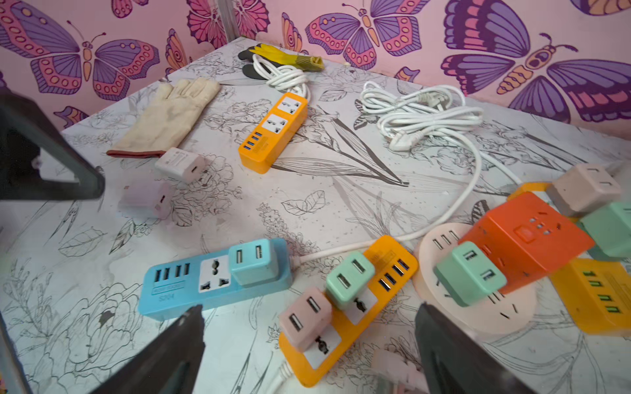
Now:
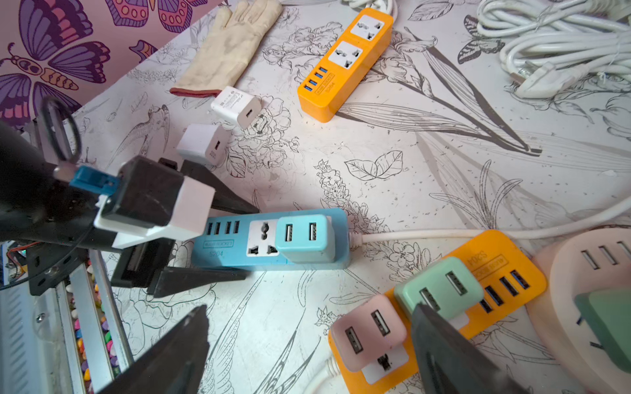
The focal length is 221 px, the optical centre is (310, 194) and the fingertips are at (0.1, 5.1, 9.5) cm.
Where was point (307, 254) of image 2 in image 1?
[255, 272]
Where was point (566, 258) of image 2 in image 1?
[426, 245]
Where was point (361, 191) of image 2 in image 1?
[296, 223]
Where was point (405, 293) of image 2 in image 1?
[328, 281]
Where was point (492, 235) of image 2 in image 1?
[385, 239]
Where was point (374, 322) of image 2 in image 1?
[309, 305]
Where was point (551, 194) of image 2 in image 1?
[418, 209]
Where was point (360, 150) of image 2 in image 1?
[293, 192]
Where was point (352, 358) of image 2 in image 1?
[296, 335]
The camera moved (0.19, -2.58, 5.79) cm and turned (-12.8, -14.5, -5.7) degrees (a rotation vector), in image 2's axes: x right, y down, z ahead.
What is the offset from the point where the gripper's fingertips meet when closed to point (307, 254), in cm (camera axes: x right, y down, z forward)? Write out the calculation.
Same point in image 1: (255, 272)
Lens distortion: small
Corrected for the turn = (255, 272) rotated by (12.8, 14.5, 5.7) degrees = (309, 215)
Shift in y = 215 − 254 = -39 px
Pixels from centre = 215 − 194 = 21 px
Depth = (focal length × move down − pixels from centre × move ahead) / shift = (221 × (-2.58) − 21 × 5.79) / (-39) = (-570.18 − 121.59) / (-39) = -691.77 / (-39) = 17.7 cm
Right of the camera ≈ -0.2 cm
Down from the camera ≈ 4.6 cm
Offset = (right, down, depth) − fingertips = (-0.2, 4.6, 17.7) − (0.1, 5.1, 9.5) = (-0.3, -0.5, 8.2) cm
If I closed now, would that point be between the fingertips? no
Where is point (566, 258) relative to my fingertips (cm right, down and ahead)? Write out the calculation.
Same point in image 1: (426, 245)
Lens distortion: small
Corrected for the turn = (426, 245) rotated by (12.8, 14.5, 5.7) degrees = (500, 215)
Shift in x = 500 − 566 = -66 px
Pixels from centre = 500 − 310 = 190 px
Depth = (focal length × move right − pixels from centre × move ahead) / shift = (221 × 0.19 − 190 × 5.79) / (-66) = (41.99 − 1100.1) / (-66) = -1058.11 / (-66) = 16.0 cm
Right of the camera ≈ 18.6 cm
Down from the camera ≈ 4.4 cm
Offset = (right, down, depth) − fingertips = (18.6, 4.4, 16.0) − (0.1, 5.1, 9.5) = (18.5, -0.7, 6.5) cm
If I closed now, would that point be between the fingertips? no
